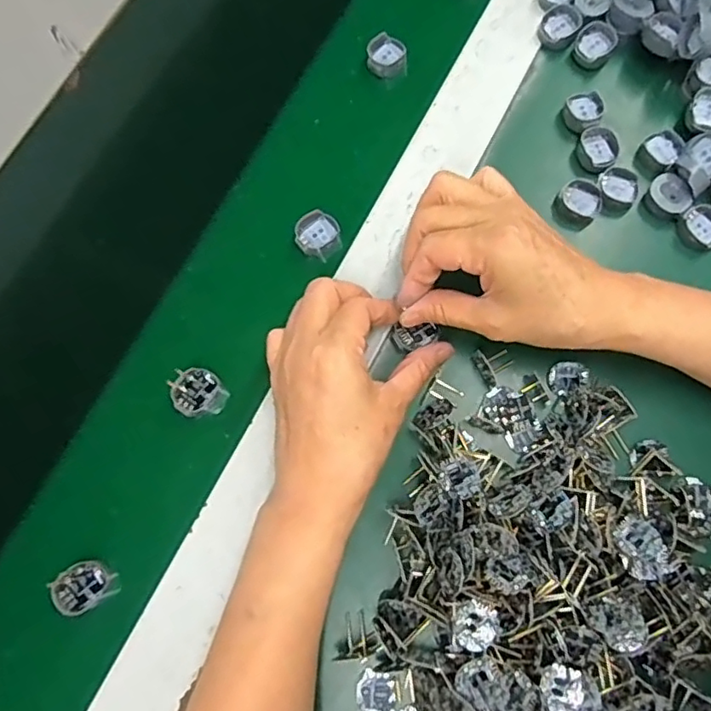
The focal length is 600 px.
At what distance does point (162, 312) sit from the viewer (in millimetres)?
411

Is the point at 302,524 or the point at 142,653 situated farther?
the point at 142,653

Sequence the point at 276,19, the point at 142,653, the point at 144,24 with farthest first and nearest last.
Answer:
the point at 276,19 → the point at 144,24 → the point at 142,653

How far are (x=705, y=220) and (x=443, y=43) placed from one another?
235mm

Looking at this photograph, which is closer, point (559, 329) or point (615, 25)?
point (559, 329)

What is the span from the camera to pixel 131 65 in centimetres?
86.0

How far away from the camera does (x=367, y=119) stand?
44.2 cm

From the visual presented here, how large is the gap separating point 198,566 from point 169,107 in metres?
0.754

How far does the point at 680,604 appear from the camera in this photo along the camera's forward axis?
1.053ft

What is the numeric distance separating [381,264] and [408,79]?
0.161 meters

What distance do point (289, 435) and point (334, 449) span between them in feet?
0.092

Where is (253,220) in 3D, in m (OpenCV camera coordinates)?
(-0.067, -0.093, 0.422)

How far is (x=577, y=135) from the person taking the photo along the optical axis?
0.397m

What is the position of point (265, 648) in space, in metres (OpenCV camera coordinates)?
(-0.040, 0.137, 0.293)

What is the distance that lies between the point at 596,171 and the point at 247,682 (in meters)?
0.358

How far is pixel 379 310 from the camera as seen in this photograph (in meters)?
0.357

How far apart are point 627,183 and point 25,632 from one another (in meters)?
0.469

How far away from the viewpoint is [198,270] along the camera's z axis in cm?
41.2

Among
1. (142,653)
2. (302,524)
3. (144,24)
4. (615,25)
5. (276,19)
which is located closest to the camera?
(302,524)

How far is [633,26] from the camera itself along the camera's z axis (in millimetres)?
390

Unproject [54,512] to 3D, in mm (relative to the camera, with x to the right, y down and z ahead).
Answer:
(-181, 95, 397)

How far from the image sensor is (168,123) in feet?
3.019

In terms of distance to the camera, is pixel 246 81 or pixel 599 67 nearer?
pixel 599 67
